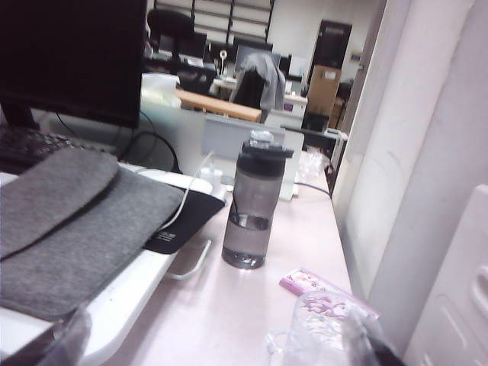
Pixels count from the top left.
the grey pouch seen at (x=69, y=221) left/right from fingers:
0.22 m left
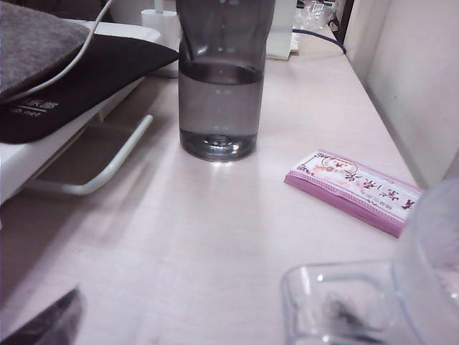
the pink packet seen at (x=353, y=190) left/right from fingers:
0.09 m right
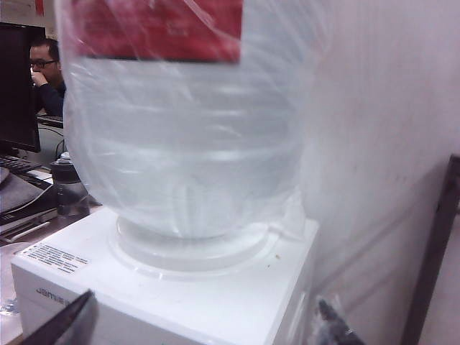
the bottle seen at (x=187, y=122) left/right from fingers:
0.03 m left
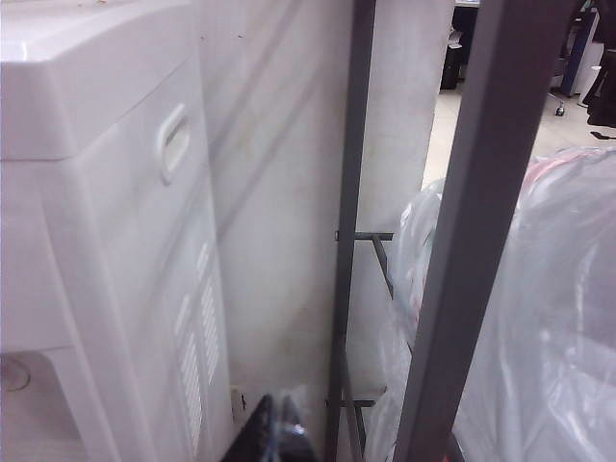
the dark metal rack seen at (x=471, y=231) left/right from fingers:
0.06 m right
